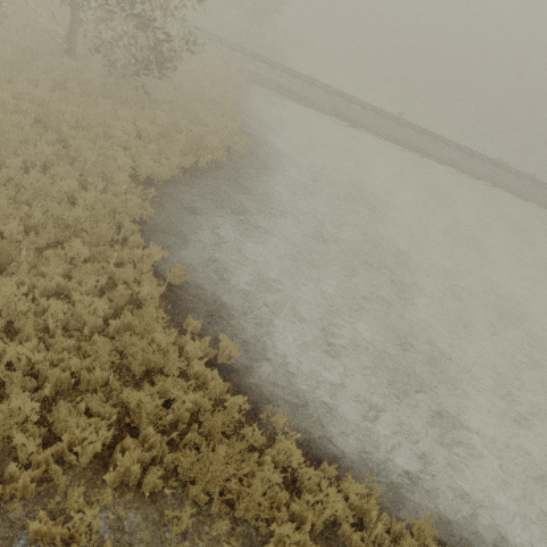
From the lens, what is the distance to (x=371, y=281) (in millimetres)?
13473

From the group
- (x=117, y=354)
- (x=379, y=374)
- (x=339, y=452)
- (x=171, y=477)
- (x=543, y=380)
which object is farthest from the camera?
(x=543, y=380)

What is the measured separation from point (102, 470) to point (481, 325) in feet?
41.9

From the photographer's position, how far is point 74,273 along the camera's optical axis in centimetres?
764

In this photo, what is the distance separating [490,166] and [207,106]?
2329 cm

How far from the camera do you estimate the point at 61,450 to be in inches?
211

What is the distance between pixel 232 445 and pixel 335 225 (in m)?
10.6

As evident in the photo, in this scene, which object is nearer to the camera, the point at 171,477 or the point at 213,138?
the point at 171,477

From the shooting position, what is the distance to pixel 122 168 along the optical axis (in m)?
11.8

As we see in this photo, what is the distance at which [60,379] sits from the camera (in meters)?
6.10

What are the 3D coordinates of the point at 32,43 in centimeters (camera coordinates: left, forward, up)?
(935, 1592, 890)

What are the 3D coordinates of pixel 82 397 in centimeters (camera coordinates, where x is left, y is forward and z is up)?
(294, 621, -191)

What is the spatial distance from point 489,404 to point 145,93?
15.2 m

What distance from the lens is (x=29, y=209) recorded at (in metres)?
8.81

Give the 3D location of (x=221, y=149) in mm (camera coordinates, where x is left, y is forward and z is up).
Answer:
(2038, 16285, 4752)

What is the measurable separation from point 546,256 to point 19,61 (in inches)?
1052

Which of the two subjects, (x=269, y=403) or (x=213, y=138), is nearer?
(x=269, y=403)

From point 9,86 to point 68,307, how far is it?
29.0ft

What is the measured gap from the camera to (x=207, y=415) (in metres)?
6.53

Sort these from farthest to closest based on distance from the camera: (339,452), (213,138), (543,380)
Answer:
1. (213,138)
2. (543,380)
3. (339,452)

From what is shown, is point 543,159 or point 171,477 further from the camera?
point 543,159
